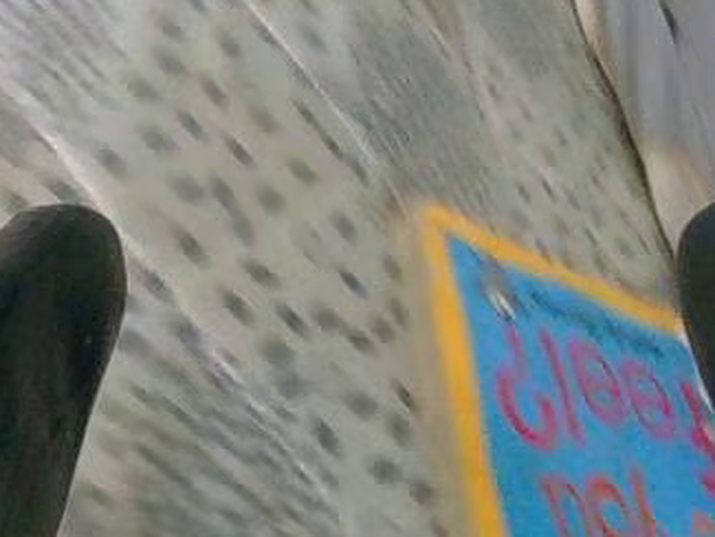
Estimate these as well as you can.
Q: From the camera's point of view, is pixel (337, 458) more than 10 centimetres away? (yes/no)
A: yes
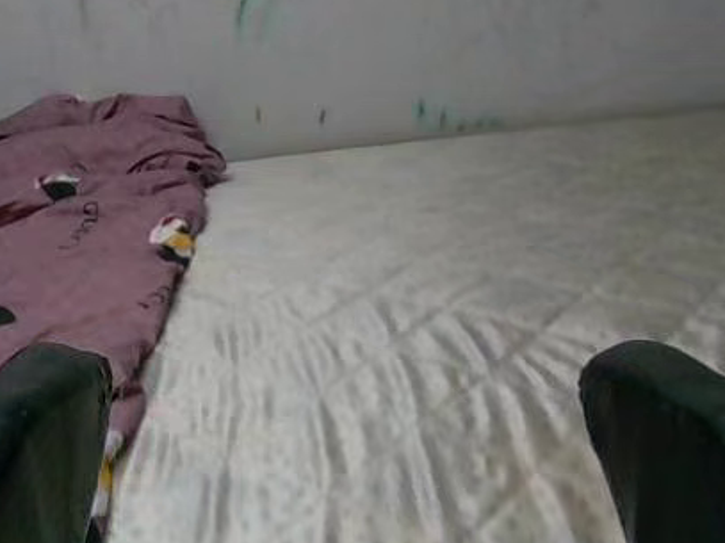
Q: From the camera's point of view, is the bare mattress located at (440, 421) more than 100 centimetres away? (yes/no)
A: no
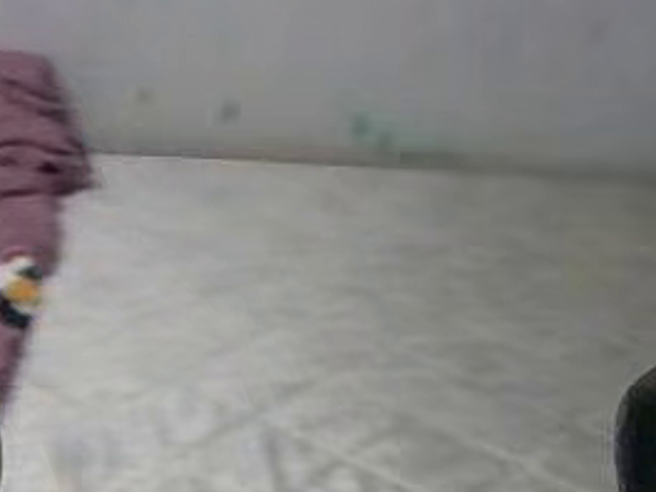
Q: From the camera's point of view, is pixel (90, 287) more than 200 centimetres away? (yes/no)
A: no
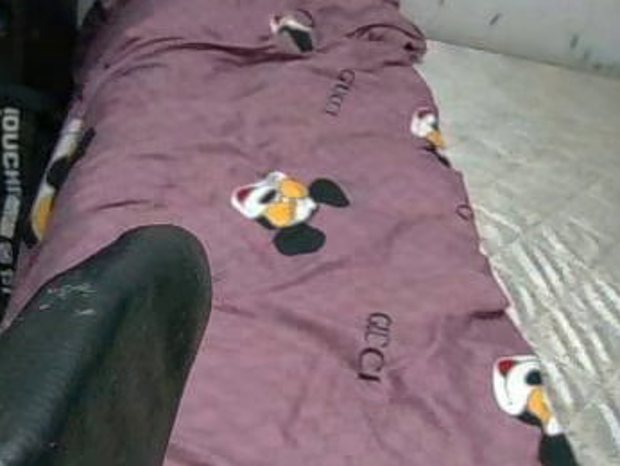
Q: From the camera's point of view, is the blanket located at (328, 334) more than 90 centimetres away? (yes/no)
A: no
